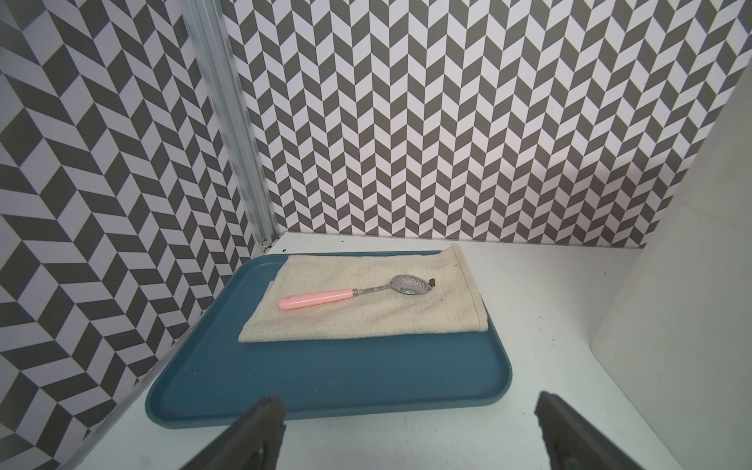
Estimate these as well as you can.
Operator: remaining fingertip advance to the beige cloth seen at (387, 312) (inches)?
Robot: It's 6.8 inches.
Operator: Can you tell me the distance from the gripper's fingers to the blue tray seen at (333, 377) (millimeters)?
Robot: 172 millimeters, roughly.
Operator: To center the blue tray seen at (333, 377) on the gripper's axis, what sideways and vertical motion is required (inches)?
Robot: The gripper should go 2.3 inches left and 4.8 inches down.
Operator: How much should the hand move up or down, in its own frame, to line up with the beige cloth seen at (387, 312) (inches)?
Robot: Move 4.1 inches down.
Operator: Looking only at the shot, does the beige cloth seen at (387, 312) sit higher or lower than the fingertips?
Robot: The beige cloth seen at (387, 312) is higher in the shot.
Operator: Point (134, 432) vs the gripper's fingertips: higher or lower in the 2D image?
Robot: Point (134, 432) is lower in the 2D image.
